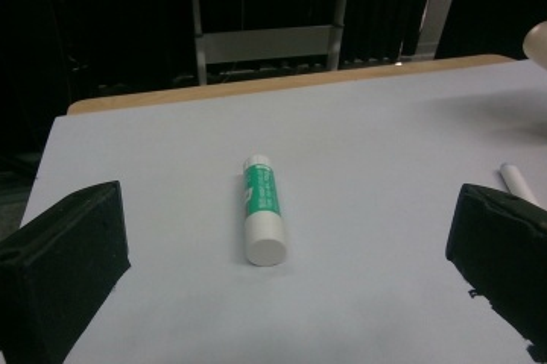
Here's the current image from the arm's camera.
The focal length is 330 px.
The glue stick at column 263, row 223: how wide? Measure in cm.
2.2 centimetres
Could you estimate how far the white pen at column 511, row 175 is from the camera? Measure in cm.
27.9 centimetres
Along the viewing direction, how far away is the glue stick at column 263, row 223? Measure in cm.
21.1 centimetres
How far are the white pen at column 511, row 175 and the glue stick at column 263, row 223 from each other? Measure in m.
0.226 metres
